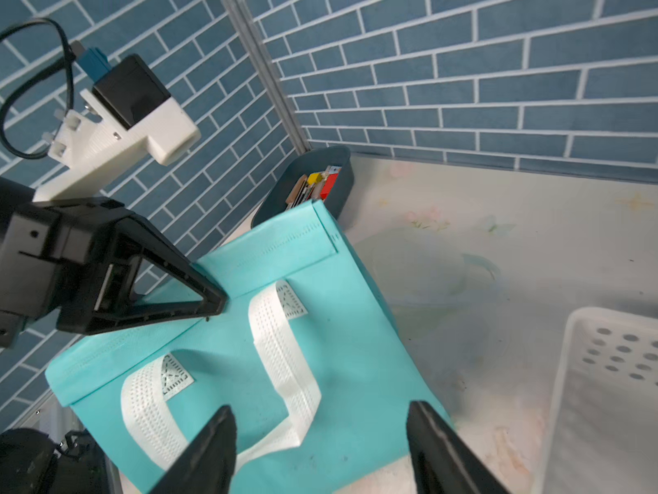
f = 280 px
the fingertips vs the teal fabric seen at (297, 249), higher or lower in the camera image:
lower
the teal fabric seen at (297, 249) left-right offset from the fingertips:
left by 1.4 cm
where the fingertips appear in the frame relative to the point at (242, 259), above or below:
below
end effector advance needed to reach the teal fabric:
10.9 cm
